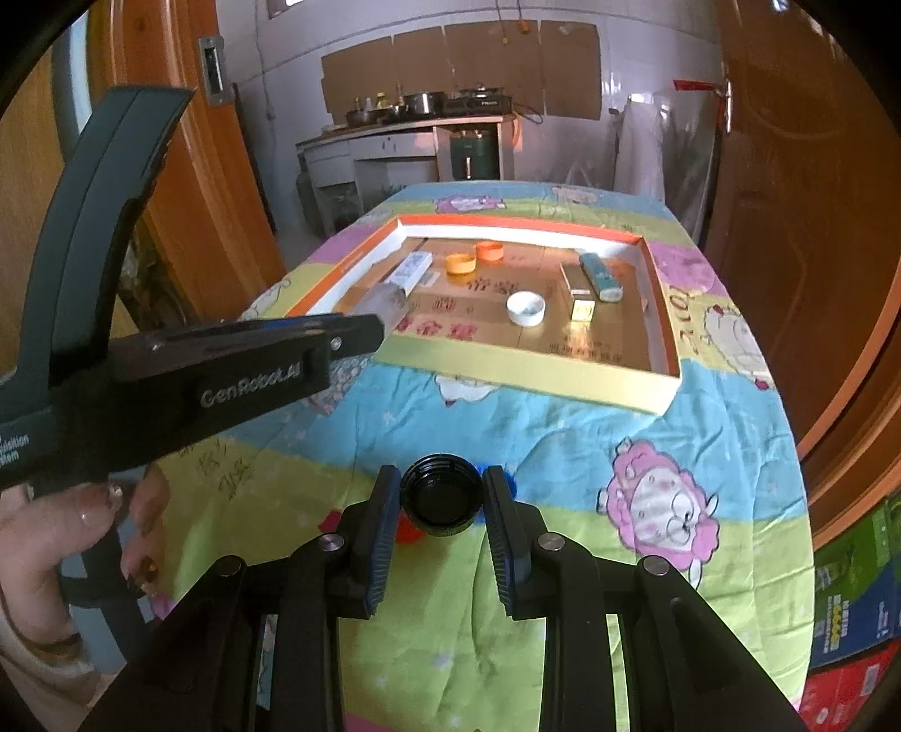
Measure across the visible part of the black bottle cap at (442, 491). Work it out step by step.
True size ≈ 3.0 cm
Opposite edges: (442, 453), (442, 536)
Size in the image = 536 - 453 = 83 px
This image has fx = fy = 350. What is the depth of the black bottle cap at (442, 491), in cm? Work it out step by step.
Depth = focal length · true size / size in the image = 350 · 3.0 / 83 = 12.7 cm
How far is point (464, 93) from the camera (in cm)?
126.8
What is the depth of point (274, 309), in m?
0.34
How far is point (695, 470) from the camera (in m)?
0.17
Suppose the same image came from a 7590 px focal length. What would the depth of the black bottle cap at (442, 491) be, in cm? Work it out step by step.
Depth = focal length · true size / size in the image = 7590 · 3.0 / 83 = 274.3 cm
